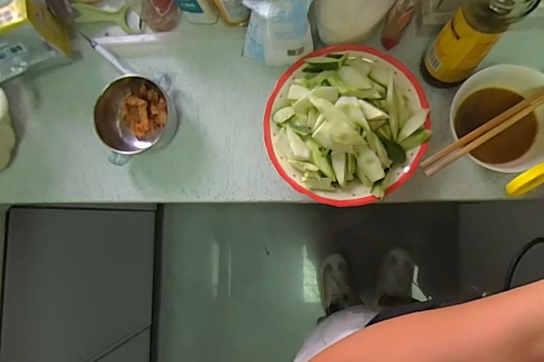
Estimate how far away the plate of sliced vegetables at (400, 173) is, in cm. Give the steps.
Edges: (265, 108), (429, 108)
Actual span: about 21.2 cm
Apparent span = 429 - 265 = 164 px
Focal length: about 370 px
Distance = focal length * actual span / apparent span = 370 * 21.2 / 164 = 47.8 cm
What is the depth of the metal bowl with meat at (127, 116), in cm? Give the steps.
Edges: (96, 133), (171, 98)
Actual span: about 12.0 cm
Apparent span = sqrt((171 - 96)^2 + (133 - 98)^2) = 83 px
Distance = focal length * actual span / apparent span = 370 * 12.0 / 83 = 53.5 cm
